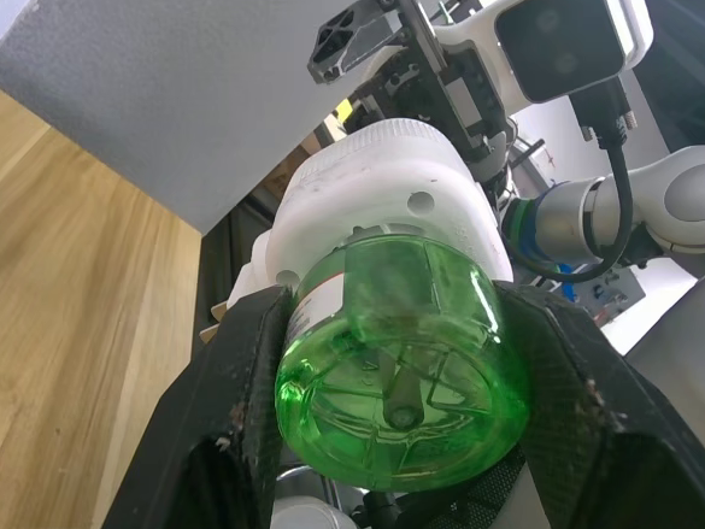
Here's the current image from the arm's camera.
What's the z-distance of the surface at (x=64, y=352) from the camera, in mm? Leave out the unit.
319

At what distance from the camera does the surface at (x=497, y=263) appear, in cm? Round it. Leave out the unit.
10

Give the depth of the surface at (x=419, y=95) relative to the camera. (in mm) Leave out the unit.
183

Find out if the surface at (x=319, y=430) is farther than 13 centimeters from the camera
No

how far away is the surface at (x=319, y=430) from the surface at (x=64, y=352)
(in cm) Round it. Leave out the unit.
30

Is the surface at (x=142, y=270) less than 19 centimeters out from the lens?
No

